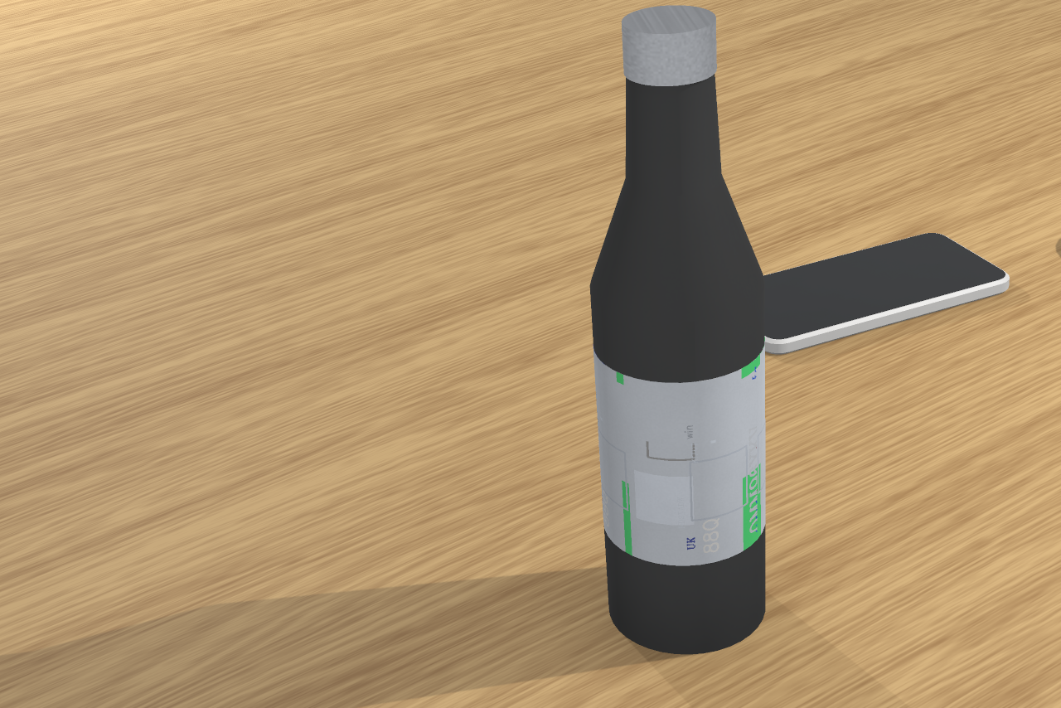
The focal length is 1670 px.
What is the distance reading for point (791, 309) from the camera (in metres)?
0.833

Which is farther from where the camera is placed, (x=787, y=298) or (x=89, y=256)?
(x=89, y=256)

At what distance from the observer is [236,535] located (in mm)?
705

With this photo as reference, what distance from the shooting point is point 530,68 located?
1.212 meters

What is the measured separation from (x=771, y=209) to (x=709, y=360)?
42.1 cm

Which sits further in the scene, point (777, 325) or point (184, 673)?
point (777, 325)

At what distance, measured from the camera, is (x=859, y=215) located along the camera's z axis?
3.103ft

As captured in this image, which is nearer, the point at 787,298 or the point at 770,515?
the point at 770,515

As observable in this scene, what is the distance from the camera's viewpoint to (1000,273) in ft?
2.793

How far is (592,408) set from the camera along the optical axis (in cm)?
77.7

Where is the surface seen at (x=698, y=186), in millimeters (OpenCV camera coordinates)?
(55, -55, 544)

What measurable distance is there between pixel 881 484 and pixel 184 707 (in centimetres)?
30.0

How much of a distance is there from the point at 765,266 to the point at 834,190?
110 millimetres

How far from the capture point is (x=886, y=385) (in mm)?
777

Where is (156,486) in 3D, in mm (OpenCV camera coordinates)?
(-167, 59, 744)

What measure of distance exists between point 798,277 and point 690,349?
12.73 inches

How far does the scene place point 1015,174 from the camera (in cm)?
98.2
